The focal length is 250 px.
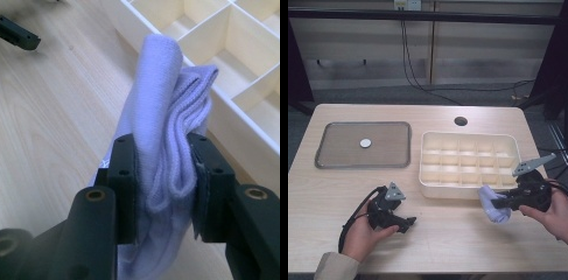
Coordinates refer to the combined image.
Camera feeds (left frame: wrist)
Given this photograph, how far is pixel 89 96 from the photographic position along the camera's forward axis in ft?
0.776

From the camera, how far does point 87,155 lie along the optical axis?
8.49 inches

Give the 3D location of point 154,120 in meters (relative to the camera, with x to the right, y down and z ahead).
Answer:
(0.005, -0.007, 0.094)

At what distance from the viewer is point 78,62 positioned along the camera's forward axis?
254mm

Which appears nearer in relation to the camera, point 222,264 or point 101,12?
point 222,264

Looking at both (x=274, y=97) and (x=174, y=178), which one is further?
(x=274, y=97)

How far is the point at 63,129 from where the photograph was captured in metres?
0.230

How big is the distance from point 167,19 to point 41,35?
0.141 metres

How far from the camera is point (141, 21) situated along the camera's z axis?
6.21 inches

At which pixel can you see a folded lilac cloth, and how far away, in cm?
(171, 134), 9.5 cm

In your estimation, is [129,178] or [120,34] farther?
[120,34]

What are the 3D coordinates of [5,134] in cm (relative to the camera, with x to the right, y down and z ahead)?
(-12.9, -0.5, 24.1)

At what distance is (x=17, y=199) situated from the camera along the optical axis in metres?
0.214

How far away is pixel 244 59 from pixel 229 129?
8.9 centimetres

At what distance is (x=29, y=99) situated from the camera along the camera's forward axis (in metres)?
0.250

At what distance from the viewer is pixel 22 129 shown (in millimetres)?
240

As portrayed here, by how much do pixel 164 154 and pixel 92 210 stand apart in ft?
0.126

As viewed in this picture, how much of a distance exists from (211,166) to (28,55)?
0.261 m
